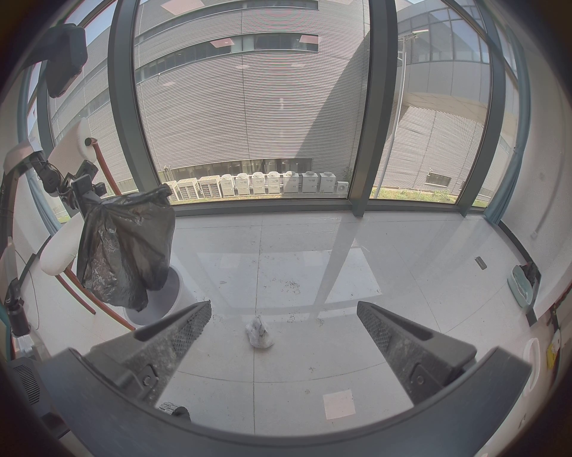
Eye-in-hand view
* **measured depth of the surface at [317, 176]:** 101.0 cm
* **depth diff the surface at [180, 176] - the surface at [262, 106]:** 21.9 cm
* **distance camera to the surface at [375, 233]:** 90.5 cm
* **the surface at [299, 123] observed depth:** 79.0 cm
* **the surface at [159, 120] distance to camera:** 67.9 cm
* **Distance (the surface at [317, 176], the surface at [180, 176]):** 96.7 cm
* **the surface at [154, 159] depth estimate:** 83.2 cm
